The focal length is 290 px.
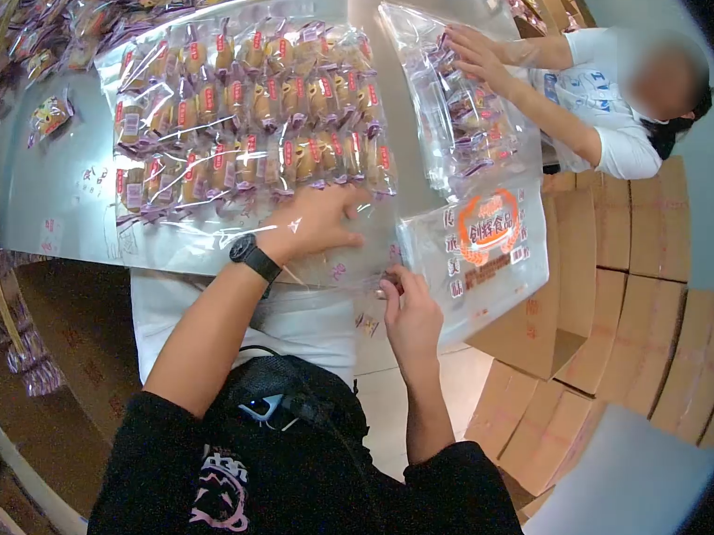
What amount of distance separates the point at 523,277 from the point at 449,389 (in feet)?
4.186

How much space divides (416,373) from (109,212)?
0.457m

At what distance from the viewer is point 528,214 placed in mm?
537

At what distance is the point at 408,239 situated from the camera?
1.352ft

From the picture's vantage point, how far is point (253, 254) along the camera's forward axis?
268 mm

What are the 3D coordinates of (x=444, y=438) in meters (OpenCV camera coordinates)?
(0.138, 0.255, 0.364)

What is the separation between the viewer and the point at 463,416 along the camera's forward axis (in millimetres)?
1565

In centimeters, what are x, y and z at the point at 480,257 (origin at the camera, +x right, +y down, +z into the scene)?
(22.6, -1.8, 48.9)

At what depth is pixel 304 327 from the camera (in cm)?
47.4

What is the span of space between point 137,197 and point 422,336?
0.379m

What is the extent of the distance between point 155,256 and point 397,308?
0.333 m

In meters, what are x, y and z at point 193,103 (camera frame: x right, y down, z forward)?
(-0.175, -0.182, 0.241)

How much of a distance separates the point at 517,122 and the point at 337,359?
626 mm

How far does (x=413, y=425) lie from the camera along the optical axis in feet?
1.256

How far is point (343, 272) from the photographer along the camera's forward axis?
0.392 m

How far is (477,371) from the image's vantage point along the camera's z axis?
1500 mm

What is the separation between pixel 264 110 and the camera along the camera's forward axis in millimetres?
279
